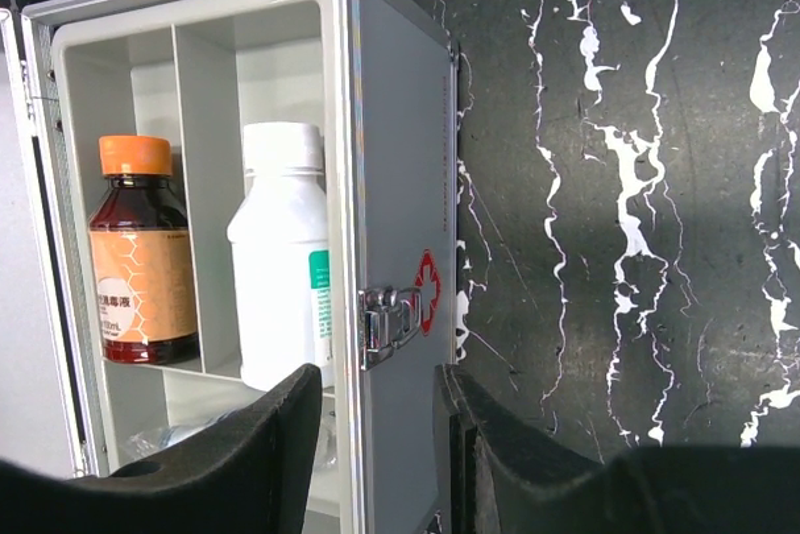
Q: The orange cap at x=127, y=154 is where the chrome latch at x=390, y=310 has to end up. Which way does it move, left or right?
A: left
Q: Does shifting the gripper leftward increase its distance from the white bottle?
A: No.
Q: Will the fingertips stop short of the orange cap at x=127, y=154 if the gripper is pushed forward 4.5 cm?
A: Yes.
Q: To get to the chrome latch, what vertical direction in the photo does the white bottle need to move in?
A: down
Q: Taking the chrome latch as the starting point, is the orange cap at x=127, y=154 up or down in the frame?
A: up
